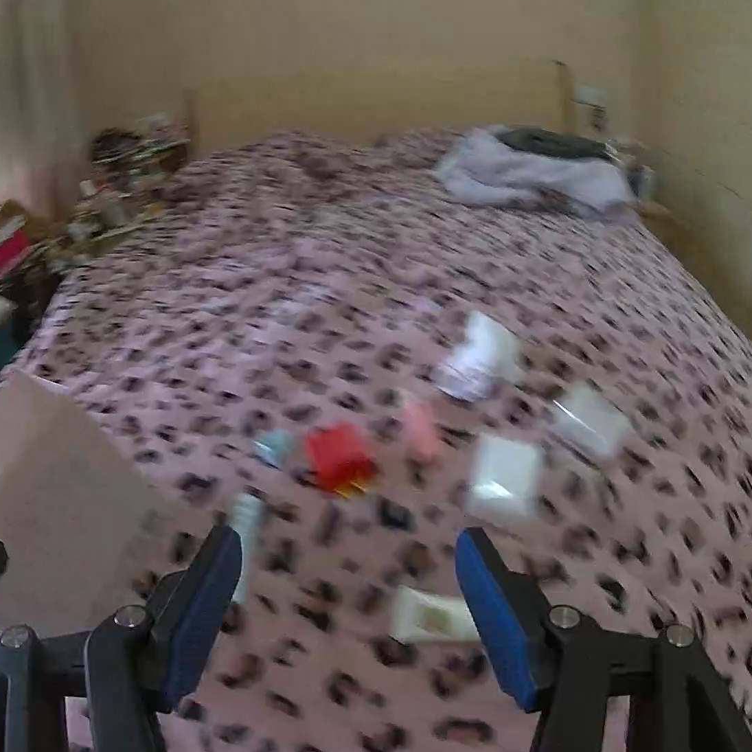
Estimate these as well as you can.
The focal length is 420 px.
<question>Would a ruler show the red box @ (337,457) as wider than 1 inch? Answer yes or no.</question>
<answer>yes</answer>
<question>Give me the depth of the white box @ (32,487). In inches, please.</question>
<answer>The white box @ (32,487) appears at a camera distance of 9.8 inches.</answer>
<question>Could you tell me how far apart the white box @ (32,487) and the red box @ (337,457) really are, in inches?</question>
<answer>The vector from the white box @ (32,487) to the red box @ (337,457) has a length of 10.5 inches.</answer>
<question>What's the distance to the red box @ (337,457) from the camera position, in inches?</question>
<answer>By my estimate, the red box @ (337,457) is 15.5 inches from the camera.</answer>
